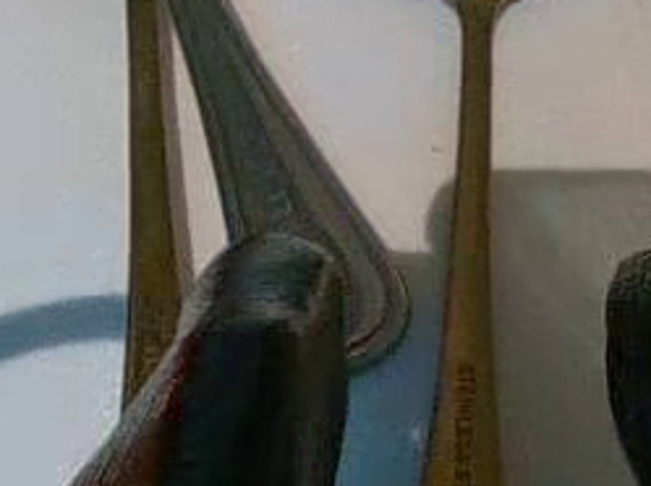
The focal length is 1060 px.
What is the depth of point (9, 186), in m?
0.15
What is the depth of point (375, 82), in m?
0.16
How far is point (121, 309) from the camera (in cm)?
13.9
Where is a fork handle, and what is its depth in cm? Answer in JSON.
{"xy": [278, 186], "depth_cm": 15.1}
